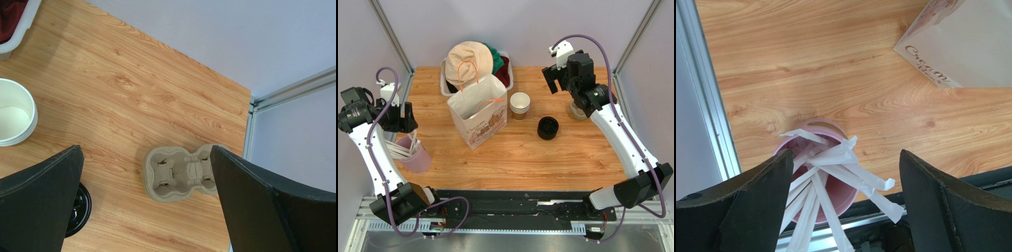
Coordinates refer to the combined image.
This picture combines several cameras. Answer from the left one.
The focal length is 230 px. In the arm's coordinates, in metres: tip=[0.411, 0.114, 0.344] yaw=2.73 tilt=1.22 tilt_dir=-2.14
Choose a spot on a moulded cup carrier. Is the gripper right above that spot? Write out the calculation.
Moulded cup carrier: pixel (179, 173)
Where the gripper would land: (84, 180)
Offset right in the image: about 0.186 m
Offset up in the image: about 0.016 m
Image right, in the arm's axes = (cos(yaw), sin(yaw)) = (cos(2.73), sin(2.73)) = (-0.916, 0.400)
Image up, in the arm's axes = (-sin(yaw), cos(yaw)) = (-0.400, -0.916)
Move = offset right * image right + offset up * image up = 0.186 * (-0.916, 0.400) + 0.016 * (-0.400, -0.916) = (-0.177, 0.060) m
Target = tip + move = (0.411, 0.114) + (-0.177, 0.060) = (0.234, 0.174) m
Distance to move = sqrt((-0.177)^2 + 0.060^2) = 0.187 m
Lined up (within 0.02 m)? 0.187 >= 0.02, so no
